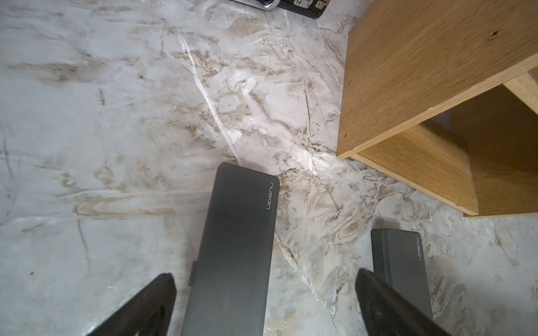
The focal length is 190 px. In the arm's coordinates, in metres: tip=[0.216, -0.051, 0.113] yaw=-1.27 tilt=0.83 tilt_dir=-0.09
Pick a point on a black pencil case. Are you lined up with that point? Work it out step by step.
Black pencil case: at (236, 247)
Going straight down, the gripper lands at: (230, 261)
Offset right in the picture ~ 0.004 m
Offset up in the picture ~ 0.010 m
Picture right, in the arm's axes = (cos(yaw), sin(yaw)) = (cos(-1.27), sin(-1.27)) = (0.296, -0.955)
Picture up, in the arm's axes = (-sin(yaw), cos(yaw)) = (0.955, 0.296)
Move = offset right * picture right + offset up * picture up = 0.004 * (0.296, -0.955) + 0.010 * (0.955, 0.296) = (0.011, -0.001) m
New position = tip + move = (0.216, -0.051) + (0.011, -0.001) = (0.227, -0.052) m
Length of the move = sqrt(0.011**2 + (-0.001)**2) = 0.011 m
Lined up (within 0.02 m)? 0.011 < 0.02, so yes
